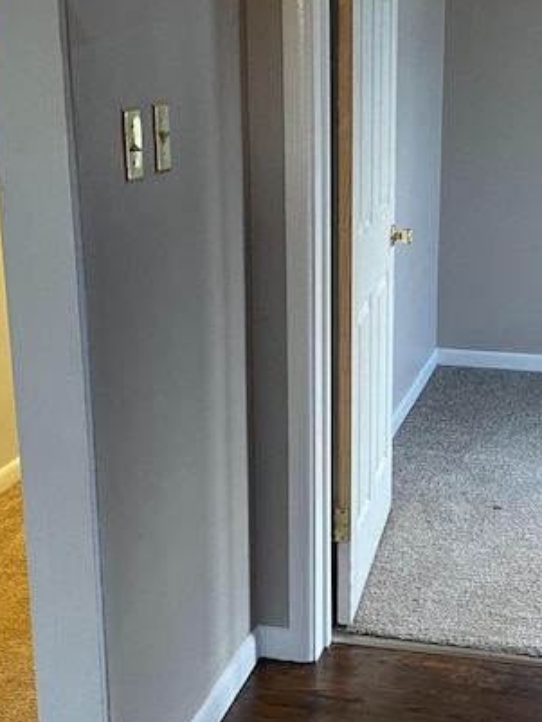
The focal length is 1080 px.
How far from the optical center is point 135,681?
2.06 metres

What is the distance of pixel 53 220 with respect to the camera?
5.67ft

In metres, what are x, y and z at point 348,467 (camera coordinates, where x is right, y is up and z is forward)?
(0.20, -0.28, 2.80)

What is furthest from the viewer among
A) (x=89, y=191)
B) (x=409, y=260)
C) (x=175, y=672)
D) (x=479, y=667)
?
(x=409, y=260)

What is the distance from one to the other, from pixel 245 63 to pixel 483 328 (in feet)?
9.84

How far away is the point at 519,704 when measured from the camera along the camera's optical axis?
251 centimetres

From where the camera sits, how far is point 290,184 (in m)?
2.44

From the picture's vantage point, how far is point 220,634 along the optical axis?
8.25 feet

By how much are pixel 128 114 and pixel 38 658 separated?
96 centimetres

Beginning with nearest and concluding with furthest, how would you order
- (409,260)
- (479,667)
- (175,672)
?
(175,672)
(479,667)
(409,260)

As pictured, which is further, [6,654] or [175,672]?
[6,654]

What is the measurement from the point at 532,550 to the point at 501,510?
31 cm

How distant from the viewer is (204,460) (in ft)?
7.66

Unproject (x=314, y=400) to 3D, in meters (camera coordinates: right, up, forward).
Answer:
(0.10, -0.09, 2.56)

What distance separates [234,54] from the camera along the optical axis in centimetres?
235

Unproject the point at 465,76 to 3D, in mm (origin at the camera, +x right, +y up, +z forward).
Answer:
(883, 1289, 4858)

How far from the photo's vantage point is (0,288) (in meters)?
3.81

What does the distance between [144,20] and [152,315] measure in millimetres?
520

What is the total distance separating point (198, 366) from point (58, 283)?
567mm

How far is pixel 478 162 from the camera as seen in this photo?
4928mm

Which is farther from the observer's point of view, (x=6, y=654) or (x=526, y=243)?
(x=526, y=243)

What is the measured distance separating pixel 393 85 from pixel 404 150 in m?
1.00

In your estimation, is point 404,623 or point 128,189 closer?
point 128,189
